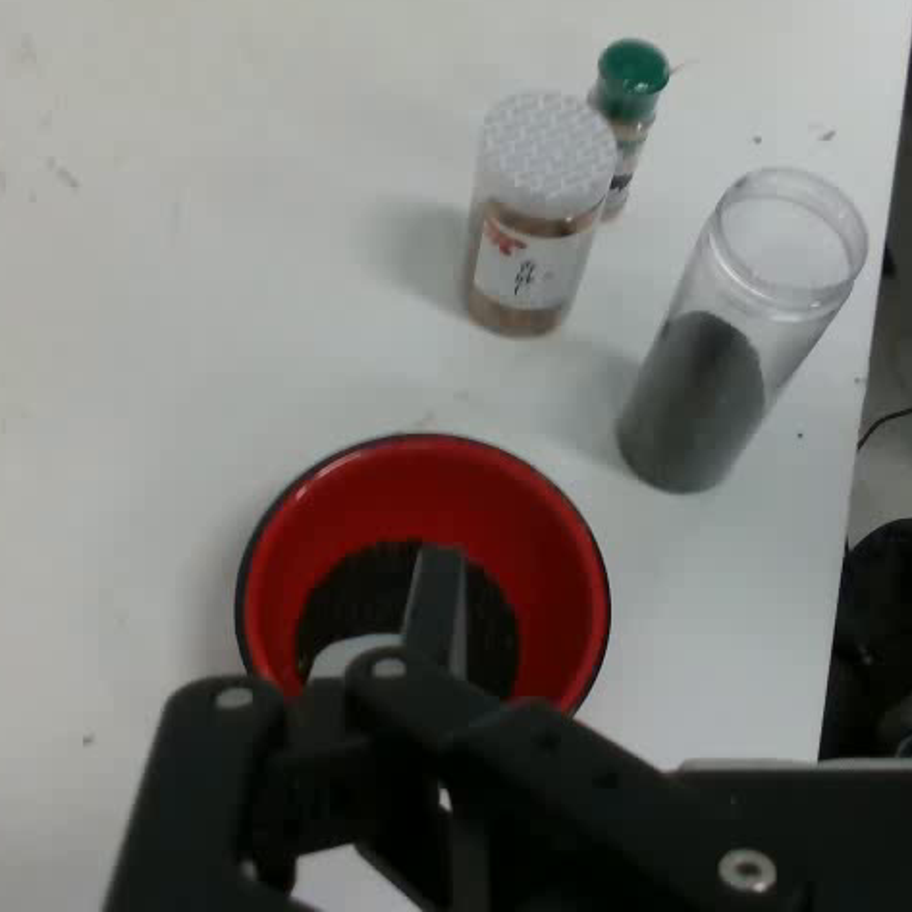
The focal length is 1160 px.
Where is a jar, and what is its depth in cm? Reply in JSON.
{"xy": [544, 145], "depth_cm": 53.3}
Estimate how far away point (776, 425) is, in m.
0.622
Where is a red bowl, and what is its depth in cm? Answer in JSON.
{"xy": [438, 488], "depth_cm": 53.5}
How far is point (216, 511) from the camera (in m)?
0.552
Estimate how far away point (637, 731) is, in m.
0.534
